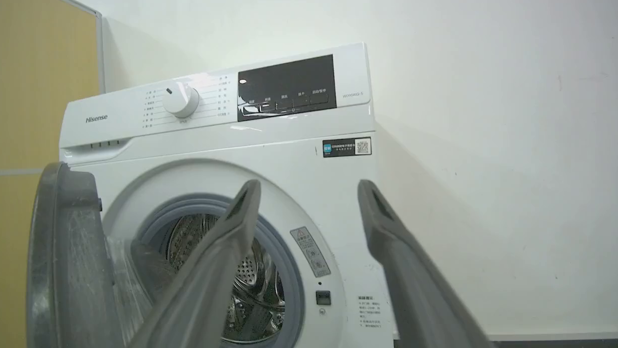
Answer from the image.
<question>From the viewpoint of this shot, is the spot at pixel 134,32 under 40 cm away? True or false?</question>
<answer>false</answer>
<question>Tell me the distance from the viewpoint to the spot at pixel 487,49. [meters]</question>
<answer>0.712 m</answer>
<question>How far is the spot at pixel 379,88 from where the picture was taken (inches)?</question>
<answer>30.9 in</answer>
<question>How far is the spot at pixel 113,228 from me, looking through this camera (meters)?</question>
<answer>0.452 m</answer>
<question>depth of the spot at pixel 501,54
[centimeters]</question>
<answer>70.6 cm</answer>
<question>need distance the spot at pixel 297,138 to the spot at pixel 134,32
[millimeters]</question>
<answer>1077 mm</answer>
